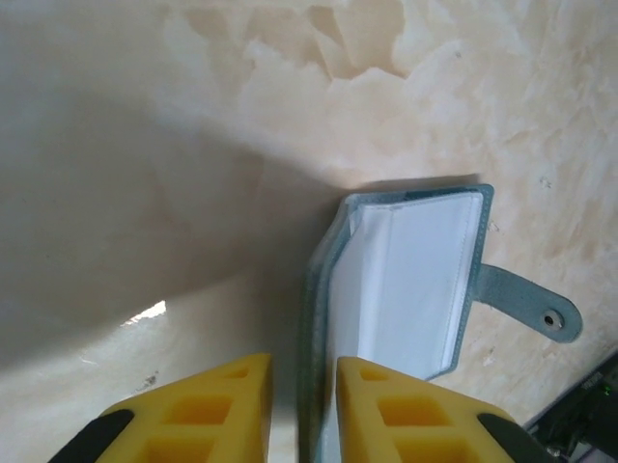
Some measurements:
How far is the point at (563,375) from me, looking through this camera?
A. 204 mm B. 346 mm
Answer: B
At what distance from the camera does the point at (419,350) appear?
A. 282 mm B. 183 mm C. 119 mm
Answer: B
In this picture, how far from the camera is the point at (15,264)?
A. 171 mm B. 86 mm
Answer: B
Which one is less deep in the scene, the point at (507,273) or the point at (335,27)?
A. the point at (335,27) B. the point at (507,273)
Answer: A
